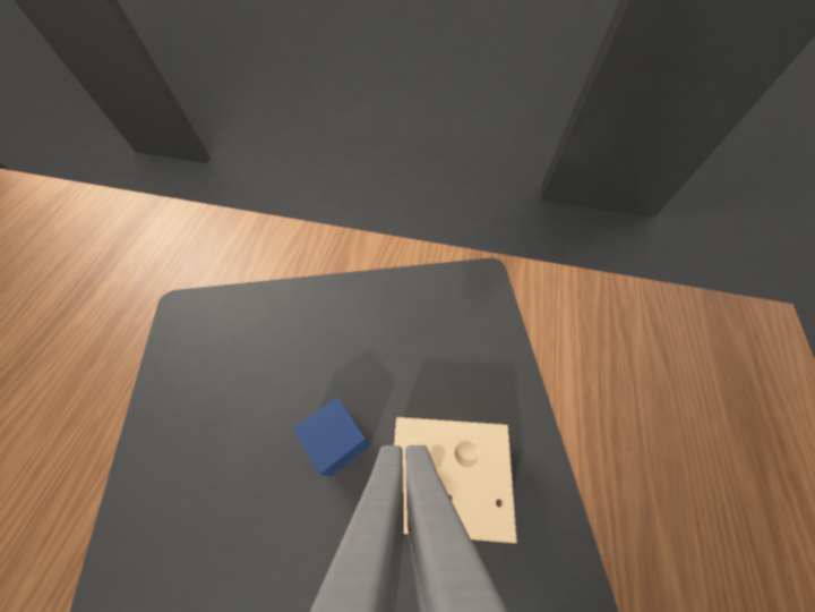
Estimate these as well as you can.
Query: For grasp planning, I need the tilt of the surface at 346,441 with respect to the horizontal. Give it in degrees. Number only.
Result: 0
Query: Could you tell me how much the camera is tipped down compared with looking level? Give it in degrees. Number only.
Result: 60
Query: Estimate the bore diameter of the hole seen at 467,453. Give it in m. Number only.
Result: 0.016
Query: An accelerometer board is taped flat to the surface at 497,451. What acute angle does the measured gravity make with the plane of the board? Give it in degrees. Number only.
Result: 90
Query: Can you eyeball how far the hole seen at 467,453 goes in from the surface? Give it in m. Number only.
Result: 0.003
